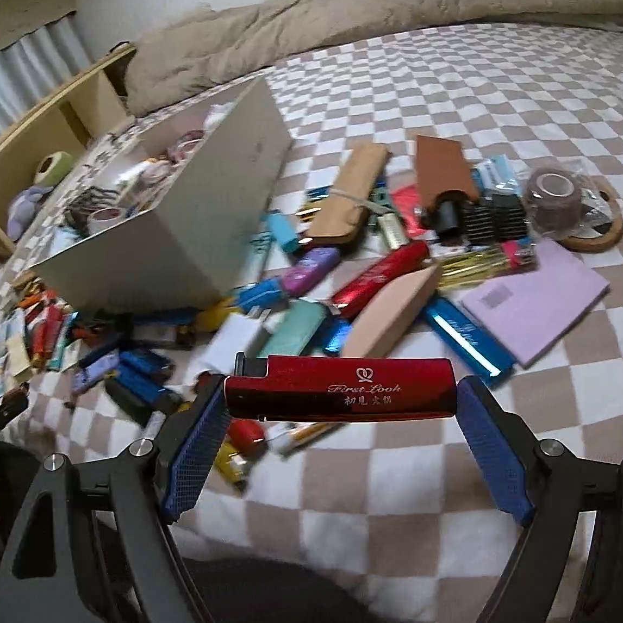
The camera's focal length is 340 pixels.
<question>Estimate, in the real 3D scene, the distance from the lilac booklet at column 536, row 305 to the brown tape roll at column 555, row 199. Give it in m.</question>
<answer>0.082 m.</answer>
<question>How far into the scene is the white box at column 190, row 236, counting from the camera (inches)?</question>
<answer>9.3 in.</answer>
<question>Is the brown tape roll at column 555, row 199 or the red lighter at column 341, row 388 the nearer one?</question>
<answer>The red lighter.</answer>
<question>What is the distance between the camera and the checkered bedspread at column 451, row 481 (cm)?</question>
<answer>14.8 cm.</answer>
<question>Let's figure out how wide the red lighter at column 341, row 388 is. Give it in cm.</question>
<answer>2.2 cm.</answer>
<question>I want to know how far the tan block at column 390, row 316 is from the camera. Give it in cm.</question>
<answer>20.8 cm.</answer>
